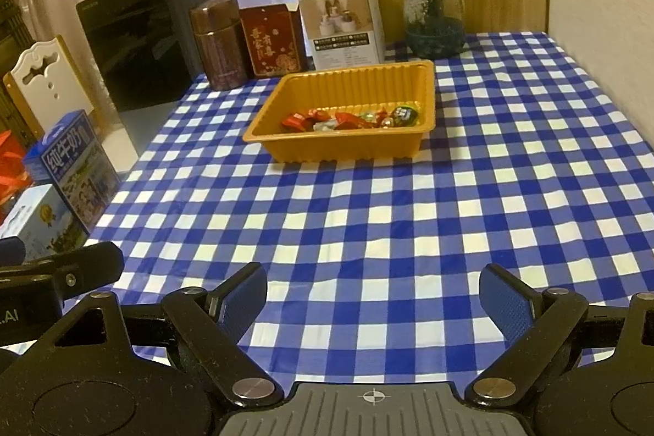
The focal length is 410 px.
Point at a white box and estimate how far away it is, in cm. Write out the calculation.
Position in the image: (339, 10)
Opposite edges: (304, 29), (380, 16)
Size in pixels = sqrt((380 - 304)^2 + (29 - 16)^2) = 77 px
Physical size ≈ 15.2 cm
Distance = focal length * physical size / size in pixels = 410 * 15.2 / 77 = 80.9 cm
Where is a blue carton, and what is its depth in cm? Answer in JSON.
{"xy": [70, 159], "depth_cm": 89.2}
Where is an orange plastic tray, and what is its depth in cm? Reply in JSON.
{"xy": [360, 89], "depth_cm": 71.8}
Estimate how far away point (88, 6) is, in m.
0.887
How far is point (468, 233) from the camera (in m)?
0.460
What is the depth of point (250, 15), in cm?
78.3
